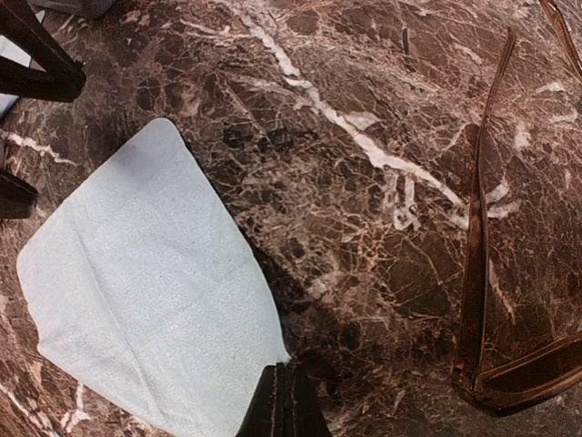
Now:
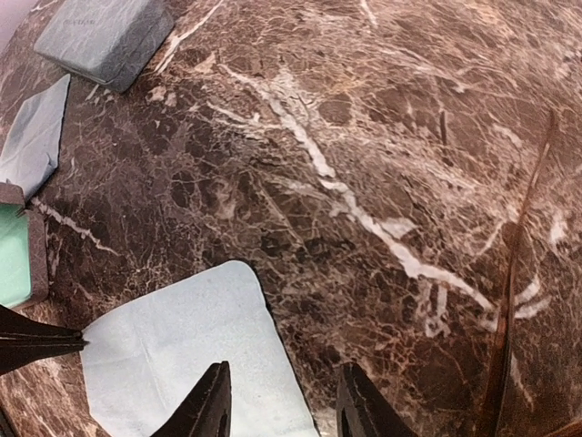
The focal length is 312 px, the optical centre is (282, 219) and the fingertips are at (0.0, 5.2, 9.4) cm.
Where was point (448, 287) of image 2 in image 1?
[415, 179]
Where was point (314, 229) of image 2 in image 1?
[277, 121]
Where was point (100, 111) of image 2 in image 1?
[72, 37]
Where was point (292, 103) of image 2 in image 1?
[262, 17]
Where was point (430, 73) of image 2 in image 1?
out of view
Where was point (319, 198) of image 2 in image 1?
[284, 93]
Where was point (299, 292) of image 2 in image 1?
[260, 182]
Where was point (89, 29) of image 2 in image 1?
out of view
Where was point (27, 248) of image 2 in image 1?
out of view
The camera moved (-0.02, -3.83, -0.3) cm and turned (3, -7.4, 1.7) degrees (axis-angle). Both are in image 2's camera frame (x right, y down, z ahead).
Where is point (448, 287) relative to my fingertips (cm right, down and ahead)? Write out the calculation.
Match in image 1: (415, 179)
Lens distortion: too large to triangulate
Estimated depth ≈ 10.9 cm
Right of the camera ≈ 6.5 cm
Down from the camera ≈ 2.7 cm
Offset = (right, down, depth) - fingertips = (6.5, 2.7, 10.9) - (0.0, 5.2, 9.4) = (6.5, -2.5, 1.5) cm
Between the fingers? no
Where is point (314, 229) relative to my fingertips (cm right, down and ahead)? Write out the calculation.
Match in image 1: (277, 121)
Lens distortion: small
With the camera's turn undone = (277, 121) rotated by (-3, 7.4, -1.7) degrees = (315, 138)
Shift in y = 138 - 229 = -91 px
Pixels from centre = 138 - 219 = -81 px
Depth = (focal length · move down - pixels from centre · move ahead) / shift = (312 · (-3.83) - (-81) · (-0.3)) / (-91) = (-1194.96 - 24.3) / (-91) = -1219.26 / (-91) = 13.4 cm
Right of the camera = (x - centre x) · depth / focal length = (314 - 282) · 13.4 / 312 = 1.4 cm
Down from the camera = (y - centre y) · depth / focal length = (229 - 219) · 13.4 / 312 = 0.4 cm
Offset = (right, down, depth) - fingertips = (1.4, 0.4, 13.4) - (0.0, 5.2, 9.4) = (1.4, -4.8, 4.0) cm
Between the fingers? no
